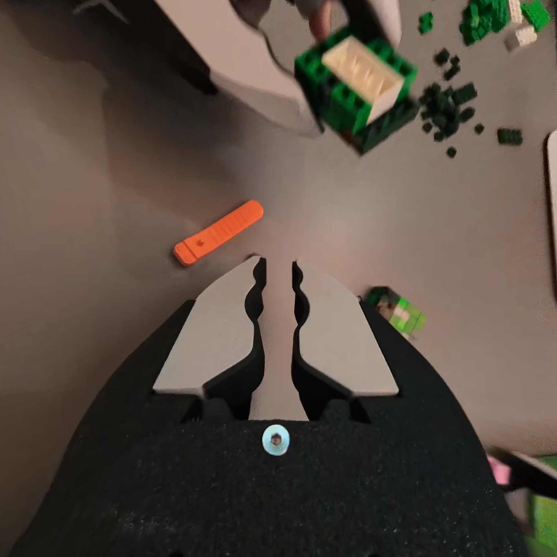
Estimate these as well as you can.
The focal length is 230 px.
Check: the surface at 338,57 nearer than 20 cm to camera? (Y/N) Y
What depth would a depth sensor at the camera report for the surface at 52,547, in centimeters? 4
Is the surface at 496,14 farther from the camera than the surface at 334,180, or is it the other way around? surface at 496,14
